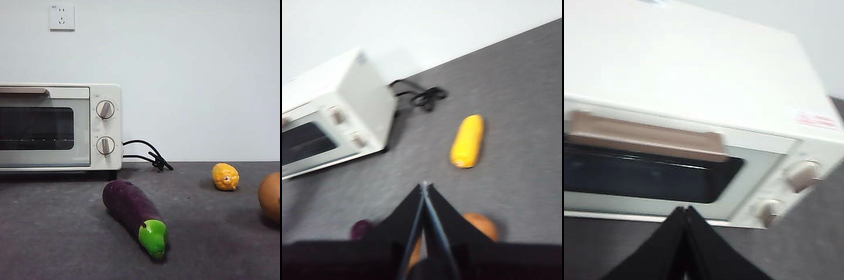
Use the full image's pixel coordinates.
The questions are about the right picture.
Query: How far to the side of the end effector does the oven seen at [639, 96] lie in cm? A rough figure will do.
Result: left 4
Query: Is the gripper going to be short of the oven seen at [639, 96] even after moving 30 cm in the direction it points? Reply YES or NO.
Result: NO
